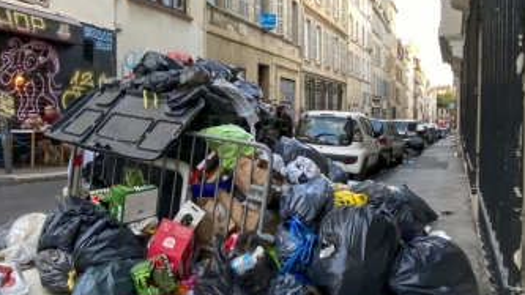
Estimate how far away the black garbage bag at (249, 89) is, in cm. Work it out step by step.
Endpoints: (239, 77), (260, 100)
Real size ≈ 37.5 cm
Size in pixels = √((260 - 239)² + (100 - 77)²) = 31 px
Focal length ≈ 510 px
Distance = focal length × real size / size in pixels = 510 × 37.5 / 31 = 616.9 cm
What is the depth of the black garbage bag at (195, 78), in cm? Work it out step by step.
Endpoints: (179, 77), (210, 77)
Real size ≈ 28.6 cm
Size in pixels = 210 - 179 = 31 px
Distance = focal length × real size / size in pixels = 510 × 28.6 / 31 = 470.5 cm
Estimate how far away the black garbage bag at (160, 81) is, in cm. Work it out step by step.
Endpoints: (145, 82), (178, 80)
Real size ≈ 31.6 cm
Size in pixels = √((178 - 145)² + (82 - 80)²) = 33 px
Distance = focal length × real size / size in pixels = 510 × 31.6 / 33 = 488.4 cm
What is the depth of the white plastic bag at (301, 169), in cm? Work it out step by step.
Endpoints: (285, 175), (317, 166)
Real size ≈ 33.1 cm
Size in pixels = √((317 - 285)² + (175 - 166)²) = 33 px
Distance = focal length × real size / size in pixels = 510 × 33.1 / 33 = 511.5 cm
